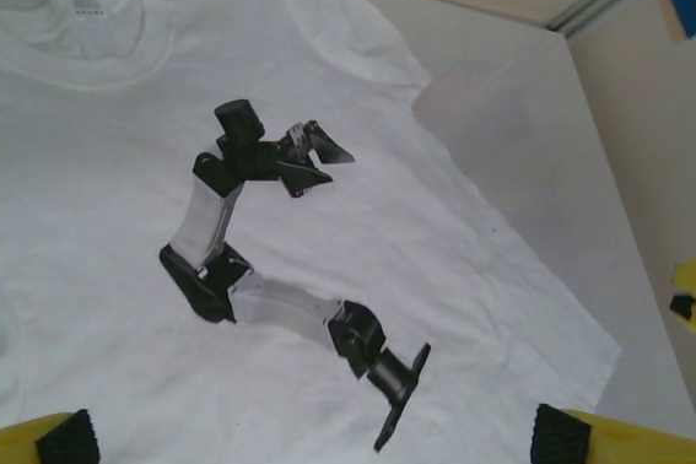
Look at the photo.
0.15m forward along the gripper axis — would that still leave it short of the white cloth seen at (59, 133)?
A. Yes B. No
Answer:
A.
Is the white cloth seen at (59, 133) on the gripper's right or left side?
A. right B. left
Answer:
B.
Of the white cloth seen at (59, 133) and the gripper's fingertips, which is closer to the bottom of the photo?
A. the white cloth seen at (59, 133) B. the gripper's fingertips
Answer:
B.
